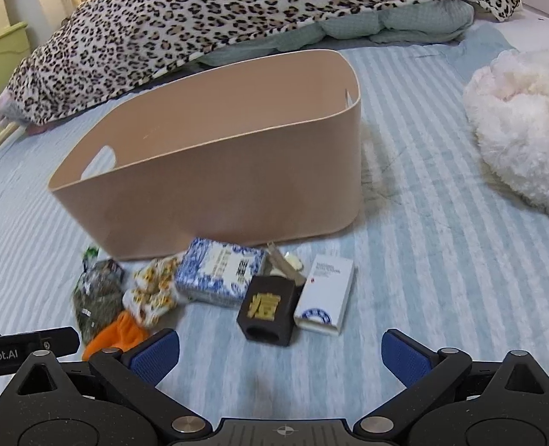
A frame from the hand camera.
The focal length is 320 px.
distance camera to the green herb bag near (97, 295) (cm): 24.9
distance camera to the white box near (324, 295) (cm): 22.1
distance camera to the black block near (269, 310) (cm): 20.7
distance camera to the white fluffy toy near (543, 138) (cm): 20.5
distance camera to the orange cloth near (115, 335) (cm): 22.7
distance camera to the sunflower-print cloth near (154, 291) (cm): 25.3
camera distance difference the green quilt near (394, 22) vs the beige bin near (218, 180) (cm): 38.5
